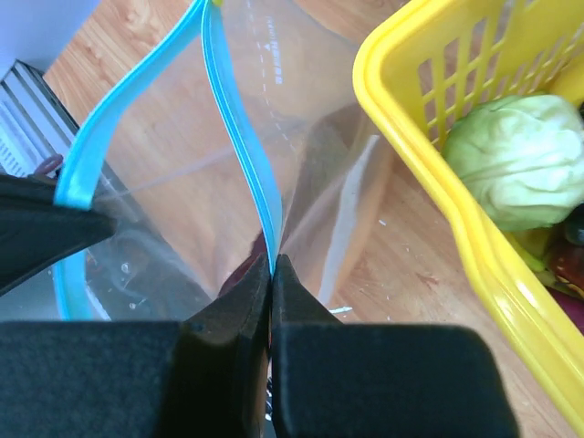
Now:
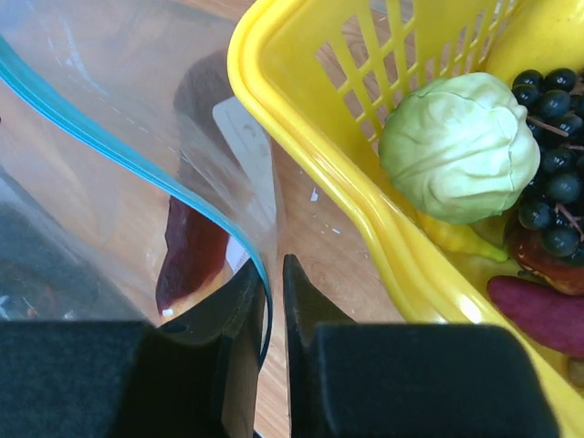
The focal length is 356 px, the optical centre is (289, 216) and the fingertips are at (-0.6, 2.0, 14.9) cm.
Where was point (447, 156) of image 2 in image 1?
[510, 168]
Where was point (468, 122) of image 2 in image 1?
[536, 140]
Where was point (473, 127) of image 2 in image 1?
[539, 145]
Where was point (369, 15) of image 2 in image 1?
[469, 37]
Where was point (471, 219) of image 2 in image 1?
[520, 227]
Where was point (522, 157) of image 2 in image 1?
[580, 177]
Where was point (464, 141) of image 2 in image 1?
[529, 157]
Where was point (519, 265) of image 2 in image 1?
[555, 276]
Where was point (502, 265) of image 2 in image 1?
[538, 274]
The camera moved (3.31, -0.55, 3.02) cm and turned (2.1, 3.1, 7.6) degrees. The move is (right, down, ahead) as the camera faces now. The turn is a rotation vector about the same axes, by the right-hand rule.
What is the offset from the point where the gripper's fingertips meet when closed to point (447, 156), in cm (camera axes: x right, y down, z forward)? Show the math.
Same point in image 1: (510, 168)
Lens distortion: small
With the camera's turn undone = (510, 168) rotated by (-2.1, -3.1, -7.6) degrees = (476, 156)
Disparity in x = 476 - 447 = 29 px
Pixels from centre = 476 - 289 = 187 px
Depth = (focal length * move right - pixels from centre * move ahead) / disparity = (356 * 3.31 - 187 * 3.02) / 29 = (1178.36 - 564.74) / 29 = 613.62 / 29 = 21.2 cm
Right of the camera = (x - centre x) * depth / focal length = (447 - 289) * 21.2 / 356 = 9.4 cm
Down from the camera = (y - centre y) * depth / focal length = (156 - 216) * 21.2 / 356 = -3.6 cm
From the fingertips = (right, down, depth) - fingertips = (9.4, -3.6, 21.2) - (-0.6, 2.0, 14.9) = (10.0, -5.6, 6.3) cm
Would the fingertips close on that exact spot? no
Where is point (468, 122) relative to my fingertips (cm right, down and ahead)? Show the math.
Same point in image 1: (536, 140)
Lens distortion: small
With the camera's turn undone = (536, 140) rotated by (-2.1, -3.1, -7.6) degrees = (496, 127)
Disparity in x = 496 - 468 = 28 px
Pixels from centre = 496 - 289 = 207 px
Depth = (focal length * move right - pixels from centre * move ahead) / disparity = (356 * 3.31 - 207 * 3.02) / 28 = (1178.36 - 625.14) / 28 = 553.22 / 28 = 19.8 cm
Right of the camera: about 10.1 cm
Down from the camera: about -5.3 cm
From the fingertips = (right, down, depth) - fingertips = (10.1, -5.3, 19.8) - (-0.6, 2.0, 14.9) = (10.7, -7.3, 4.9) cm
Would the fingertips close on that exact spot? no
